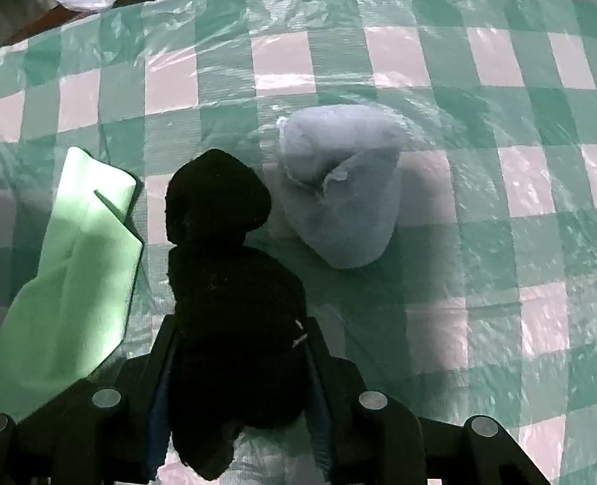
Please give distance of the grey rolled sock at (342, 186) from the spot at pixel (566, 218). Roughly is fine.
Approximately 13 cm.

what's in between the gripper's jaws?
a bunched-up black piece of fabric is between the jaws.

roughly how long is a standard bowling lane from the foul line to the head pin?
it's 60 feet, or about 18.3 metres.

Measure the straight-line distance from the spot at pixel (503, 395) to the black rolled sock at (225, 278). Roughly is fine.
Approximately 14 cm.

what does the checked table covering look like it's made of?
it looks like shiny, crinkly plastic.

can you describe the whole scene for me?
a black gripper is reaching over a green and white checked covering, with a bundle of black fabric between its jaws. a pale grey-blue rolled-up bundle sits to the upper right, and a light green, flat piece lies on the left.

